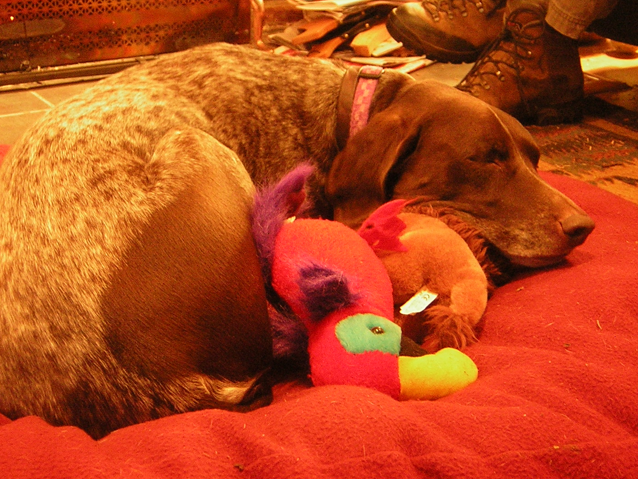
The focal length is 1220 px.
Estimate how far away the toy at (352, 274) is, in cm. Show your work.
Endpoints: (261, 191), (432, 399)
Actual span ~ 24.1 cm
Span in the image = sqrt((432 - 261)**2 + (399 - 191)**2) = 269 px
Distance from the camera = focal length * actual span / span in the image = 1220 * 24.1 / 269 = 109.3 cm
